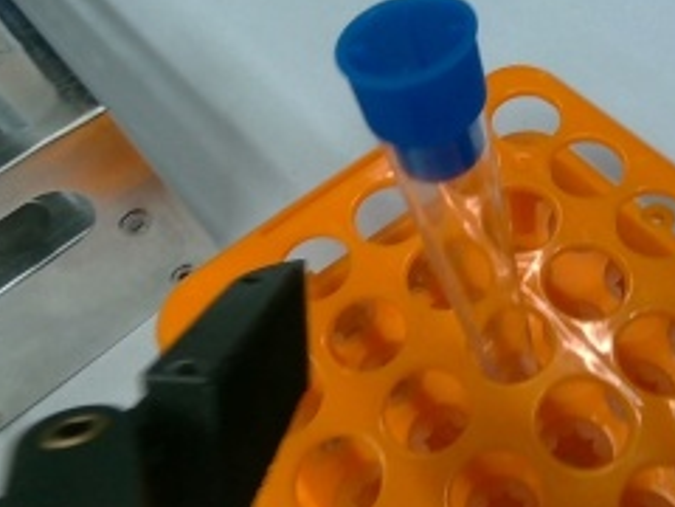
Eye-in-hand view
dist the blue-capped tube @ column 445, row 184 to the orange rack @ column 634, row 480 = 72 millimetres
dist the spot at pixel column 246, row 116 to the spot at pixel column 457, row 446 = 174 millimetres
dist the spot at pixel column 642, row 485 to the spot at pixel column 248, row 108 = 202 millimetres
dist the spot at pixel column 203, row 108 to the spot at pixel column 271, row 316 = 198 millimetres
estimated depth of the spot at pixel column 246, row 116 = 254 millimetres
